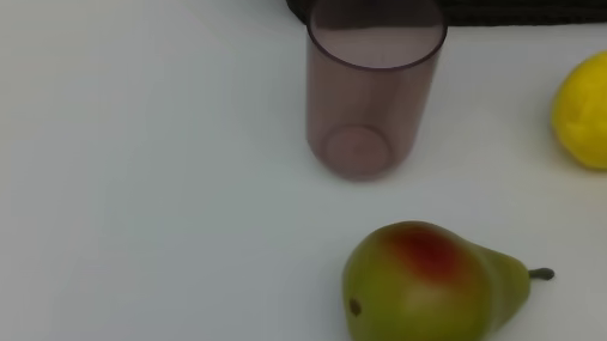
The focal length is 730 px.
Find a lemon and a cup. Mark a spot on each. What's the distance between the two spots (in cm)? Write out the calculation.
Lemon: at (594, 108), depth: about 34.6 cm
Cup: at (372, 75), depth: about 30.1 cm
Offset across the image: about 11.2 cm
Depth offset = 34.6 - 30.1 = 4.5 cm
Straight-line distance = sqrt(offset across the image^2 + depth offset^2) = sqrt(11.2^2 + 4.5^2) = 12.1 cm
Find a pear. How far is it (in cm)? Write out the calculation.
Location: (426, 296)
Edge pixels: (345, 269), (491, 331)
Apparent size = sqrt((491 - 345)^2 + (331 - 269)^2) = 159 px
Physical size: about 6.1 cm
Depth = focal length * physical size / apparent size = 730 * 6.1 / 159 = 28.0 cm
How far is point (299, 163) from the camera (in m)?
0.380
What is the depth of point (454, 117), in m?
0.395
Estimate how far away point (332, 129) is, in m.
0.343
